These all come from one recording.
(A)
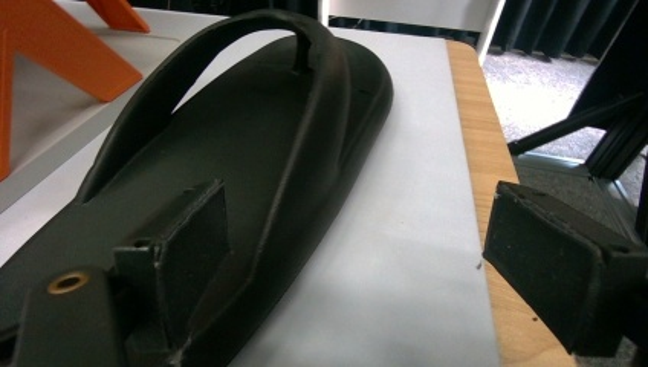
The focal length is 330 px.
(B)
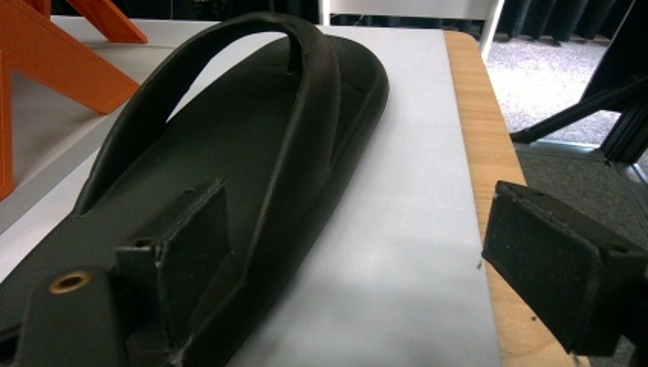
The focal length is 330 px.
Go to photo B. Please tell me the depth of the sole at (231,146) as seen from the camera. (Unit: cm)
17.3 cm

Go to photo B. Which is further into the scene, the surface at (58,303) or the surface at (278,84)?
The surface at (278,84)

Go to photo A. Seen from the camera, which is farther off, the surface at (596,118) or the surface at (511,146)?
The surface at (511,146)

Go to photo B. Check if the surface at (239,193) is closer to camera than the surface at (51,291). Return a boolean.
False

